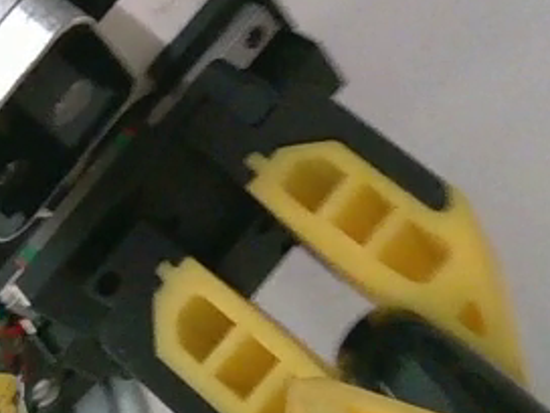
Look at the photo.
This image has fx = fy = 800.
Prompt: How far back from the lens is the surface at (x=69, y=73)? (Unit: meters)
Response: Approx. 0.12 m

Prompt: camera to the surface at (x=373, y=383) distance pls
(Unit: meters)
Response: Approx. 0.14 m

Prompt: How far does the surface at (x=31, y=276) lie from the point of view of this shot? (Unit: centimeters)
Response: Approx. 17 cm

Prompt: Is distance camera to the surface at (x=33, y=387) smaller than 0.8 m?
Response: Yes

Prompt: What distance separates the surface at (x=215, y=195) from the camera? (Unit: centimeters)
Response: Approx. 19 cm

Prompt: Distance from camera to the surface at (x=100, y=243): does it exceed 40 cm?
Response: No

